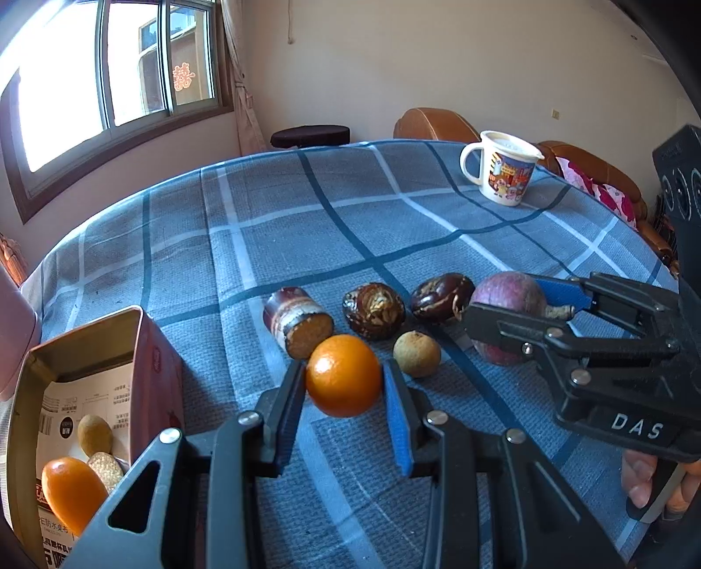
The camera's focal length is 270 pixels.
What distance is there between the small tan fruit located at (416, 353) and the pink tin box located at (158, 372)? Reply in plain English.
Looks like 14.0 centimetres.
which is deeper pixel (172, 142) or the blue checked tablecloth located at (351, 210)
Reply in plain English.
It would be pixel (172, 142).
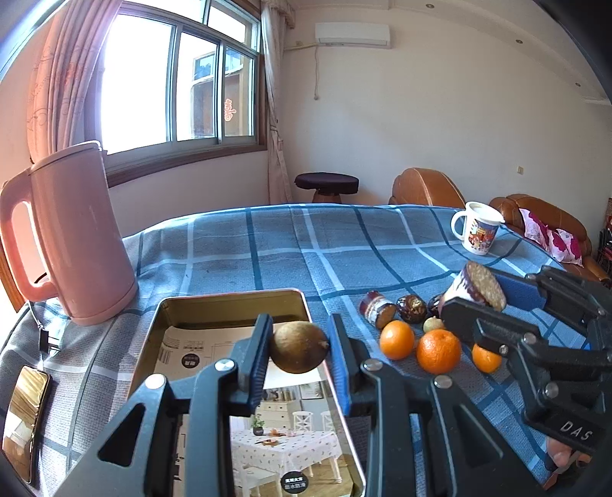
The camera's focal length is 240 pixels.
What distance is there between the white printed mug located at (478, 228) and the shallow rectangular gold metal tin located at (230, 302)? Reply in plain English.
Looks like 49.1 centimetres.
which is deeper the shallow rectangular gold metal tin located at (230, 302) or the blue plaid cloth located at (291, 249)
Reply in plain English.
It would be the blue plaid cloth.
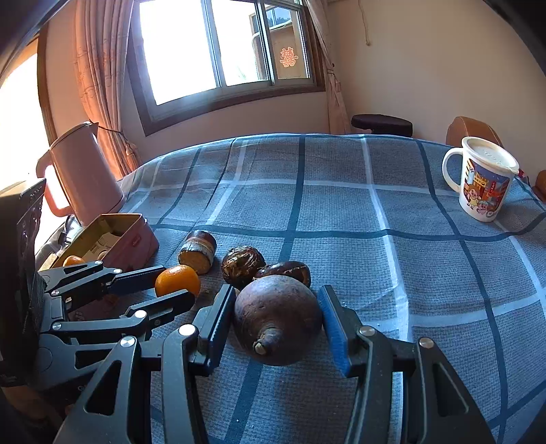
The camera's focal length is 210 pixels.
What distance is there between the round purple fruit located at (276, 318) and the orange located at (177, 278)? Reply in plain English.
Looks like 9.7 centimetres.
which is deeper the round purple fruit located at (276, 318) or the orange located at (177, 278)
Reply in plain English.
It would be the orange.
